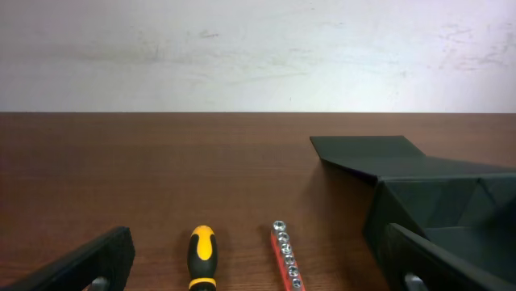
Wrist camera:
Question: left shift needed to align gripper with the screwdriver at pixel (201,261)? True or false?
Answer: true

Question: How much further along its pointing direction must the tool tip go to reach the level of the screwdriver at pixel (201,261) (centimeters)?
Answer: 10.1 centimeters

